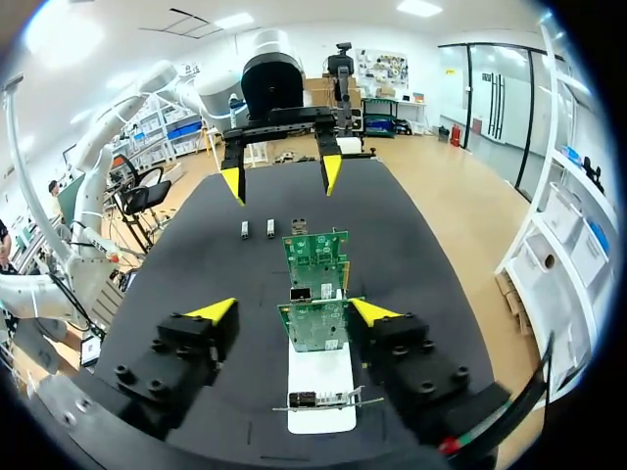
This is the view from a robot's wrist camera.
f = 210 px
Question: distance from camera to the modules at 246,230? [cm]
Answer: 44.5 cm

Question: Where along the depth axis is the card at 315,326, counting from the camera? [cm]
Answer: 16.9 cm

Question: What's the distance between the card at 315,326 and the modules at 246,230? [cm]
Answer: 31.6 cm

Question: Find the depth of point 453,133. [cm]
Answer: 300.5 cm

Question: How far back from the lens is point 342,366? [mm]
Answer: 215 mm

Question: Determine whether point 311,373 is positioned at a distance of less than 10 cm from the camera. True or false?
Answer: false

